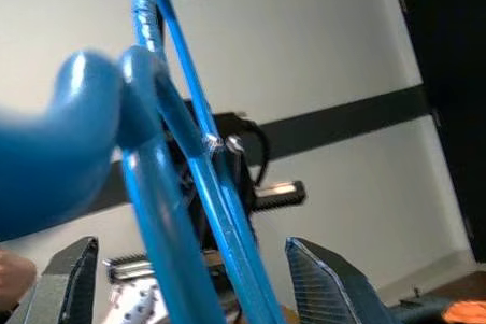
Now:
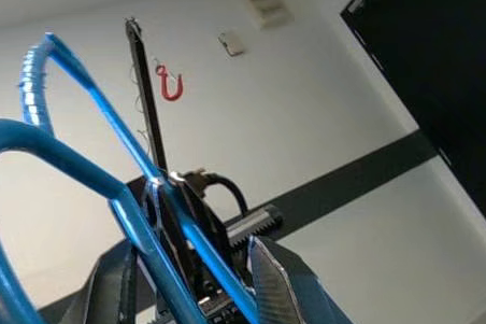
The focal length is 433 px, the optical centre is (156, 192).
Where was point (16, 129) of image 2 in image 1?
moved
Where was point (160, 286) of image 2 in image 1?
moved
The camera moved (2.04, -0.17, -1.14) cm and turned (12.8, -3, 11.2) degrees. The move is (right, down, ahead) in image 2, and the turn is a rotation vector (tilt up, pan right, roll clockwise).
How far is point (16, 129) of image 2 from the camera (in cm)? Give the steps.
Same point in image 1: it moved, so can't triangulate
Depth by eye ~ 7.9 cm
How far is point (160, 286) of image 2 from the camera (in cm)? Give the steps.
Same point in image 1: it moved, so can't triangulate
Depth by eye ~ 10.9 cm
